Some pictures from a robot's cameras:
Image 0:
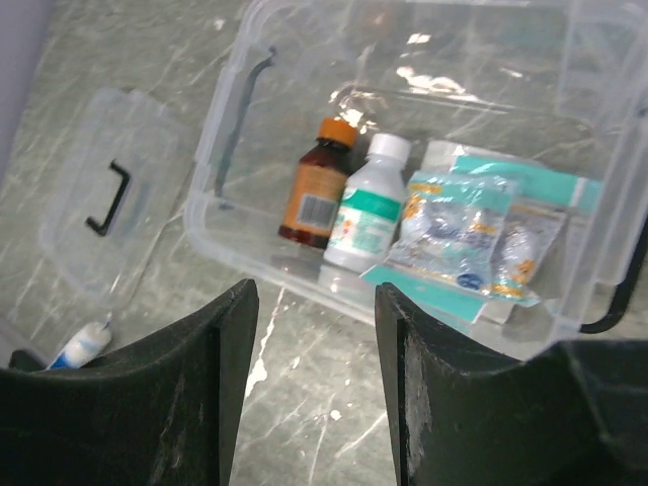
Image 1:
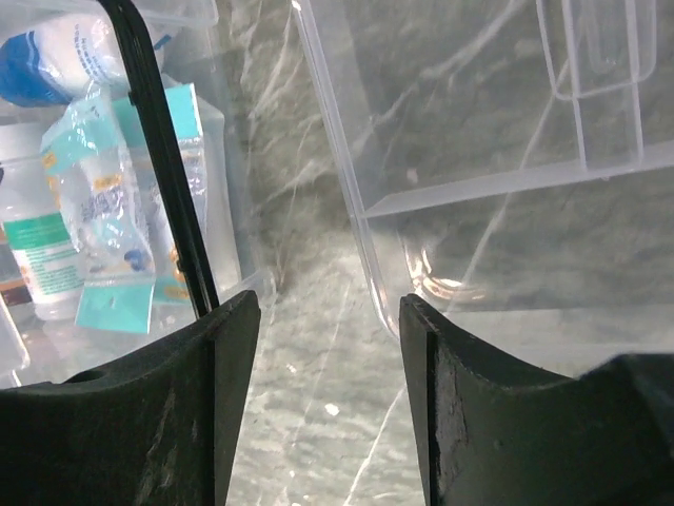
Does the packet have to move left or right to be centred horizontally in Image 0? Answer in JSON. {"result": "left"}
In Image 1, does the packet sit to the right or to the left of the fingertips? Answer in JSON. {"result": "left"}
